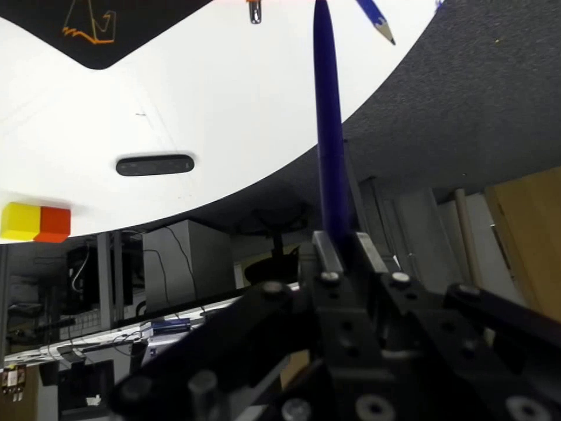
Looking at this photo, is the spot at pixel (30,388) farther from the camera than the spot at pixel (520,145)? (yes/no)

yes

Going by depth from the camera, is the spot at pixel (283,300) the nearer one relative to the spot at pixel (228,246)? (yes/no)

yes

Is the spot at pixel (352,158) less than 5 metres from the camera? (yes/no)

yes

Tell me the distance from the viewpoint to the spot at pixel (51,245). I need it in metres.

2.84 metres

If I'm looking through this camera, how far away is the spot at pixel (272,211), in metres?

2.96 metres

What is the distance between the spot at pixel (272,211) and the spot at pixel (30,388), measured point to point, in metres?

3.22 metres

